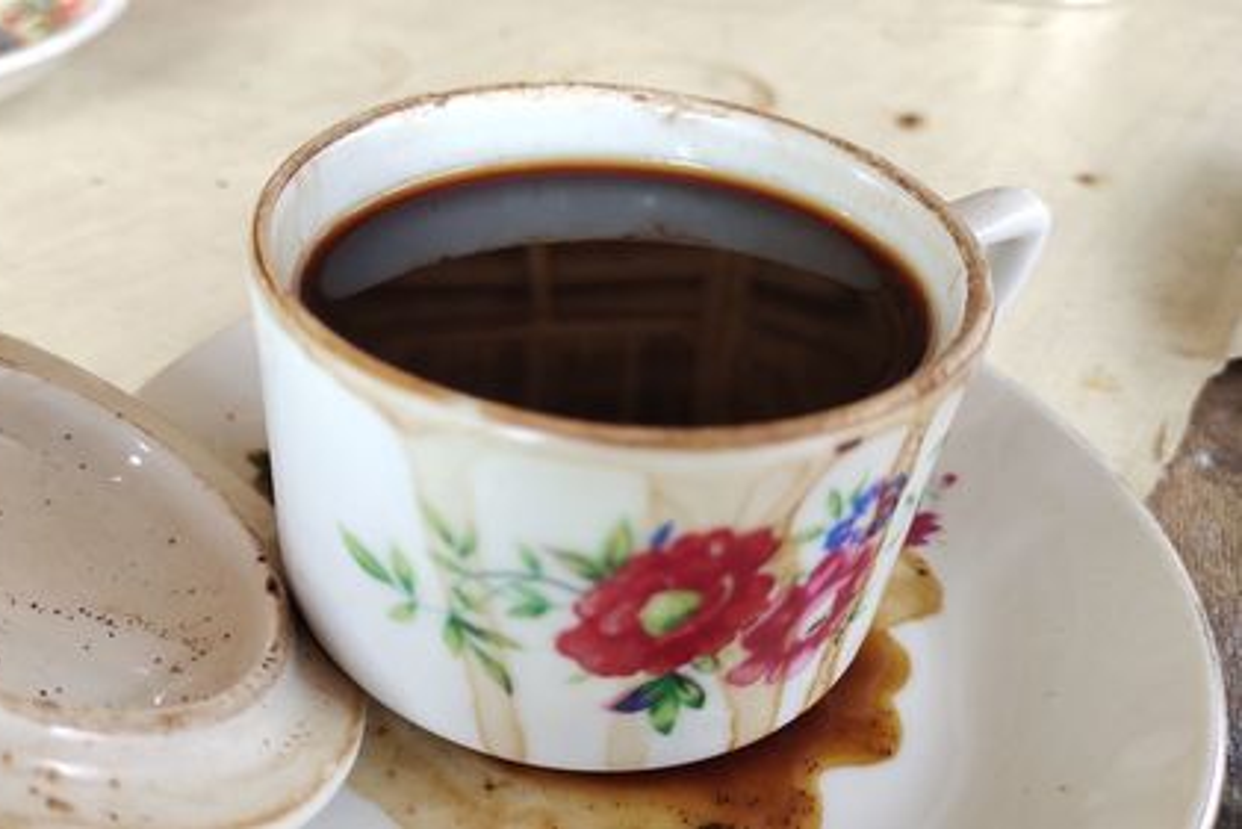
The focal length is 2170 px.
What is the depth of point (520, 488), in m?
0.217
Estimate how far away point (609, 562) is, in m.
0.221
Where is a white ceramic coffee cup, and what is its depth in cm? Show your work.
Pixel: (594, 511)
Opposite edges: (287, 553), (1025, 275)
Size in the image = √((1025 − 287)² + (553 − 275)²) = 789 px
Physical size ≈ 8.4 cm
Depth = focal length × physical size ÷ size in the image = 2170 × 8.4 ÷ 789 = 23.1 cm
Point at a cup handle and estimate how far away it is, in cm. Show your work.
Pixel: (1007, 234)
Opposite edges: (998, 187), (1010, 302)
Size in the image = √((1010 − 998)² + (302 − 187)²) = 116 px
Physical size ≈ 1.5 cm
Depth = focal length × physical size ÷ size in the image = 2170 × 1.5 ÷ 116 = 28.1 cm
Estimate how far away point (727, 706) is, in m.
0.242
